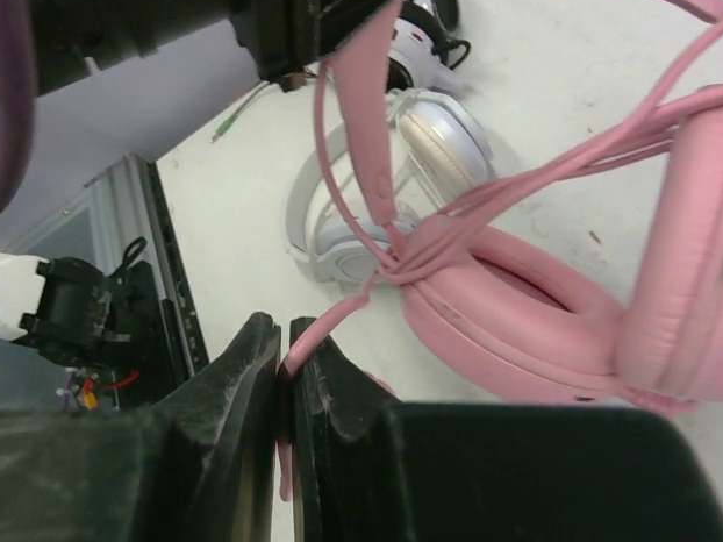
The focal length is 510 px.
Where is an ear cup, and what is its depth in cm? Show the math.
Pixel: (706, 332)
Endpoints: (703, 113), (703, 398)
Size in the image = 398 - 113 = 285 px
Actual size ~ 9.2 cm
Distance from the camera = focal length * actual size / size in the image = 510 * 9.2 / 285 = 16.5 cm
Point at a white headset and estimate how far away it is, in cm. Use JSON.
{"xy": [439, 129], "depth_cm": 39.4}
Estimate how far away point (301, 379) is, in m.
0.100
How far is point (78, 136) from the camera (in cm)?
66.8
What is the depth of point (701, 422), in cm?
30.8
